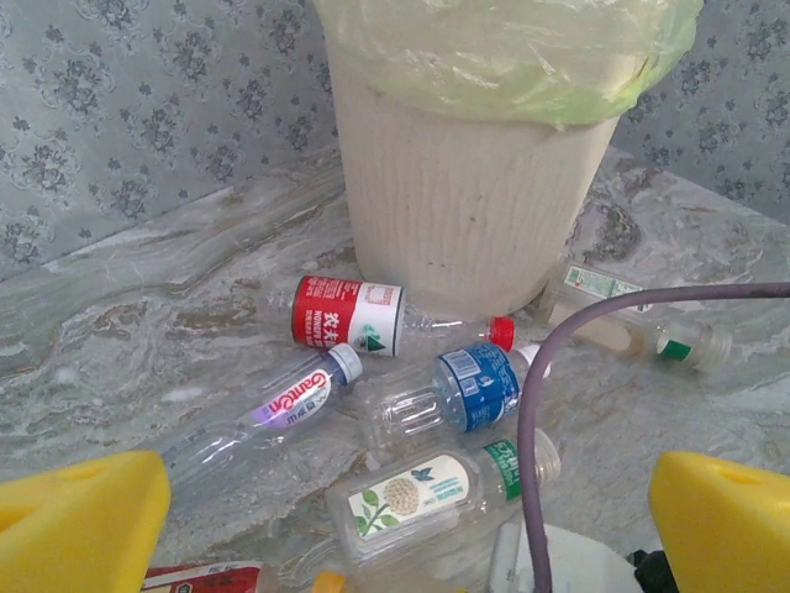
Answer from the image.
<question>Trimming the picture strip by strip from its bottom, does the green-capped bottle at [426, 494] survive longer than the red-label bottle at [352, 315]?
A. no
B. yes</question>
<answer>A. no</answer>
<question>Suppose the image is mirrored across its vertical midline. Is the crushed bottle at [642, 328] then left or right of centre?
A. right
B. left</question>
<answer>B. left</answer>
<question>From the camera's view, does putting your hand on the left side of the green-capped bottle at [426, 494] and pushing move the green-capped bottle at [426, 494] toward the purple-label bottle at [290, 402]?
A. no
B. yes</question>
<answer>A. no</answer>
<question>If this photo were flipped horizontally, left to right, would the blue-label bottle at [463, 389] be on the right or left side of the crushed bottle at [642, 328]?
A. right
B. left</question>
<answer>A. right</answer>
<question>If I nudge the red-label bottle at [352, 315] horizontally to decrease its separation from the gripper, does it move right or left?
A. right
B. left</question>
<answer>A. right</answer>
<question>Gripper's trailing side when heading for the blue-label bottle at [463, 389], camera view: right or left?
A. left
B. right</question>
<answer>A. left</answer>
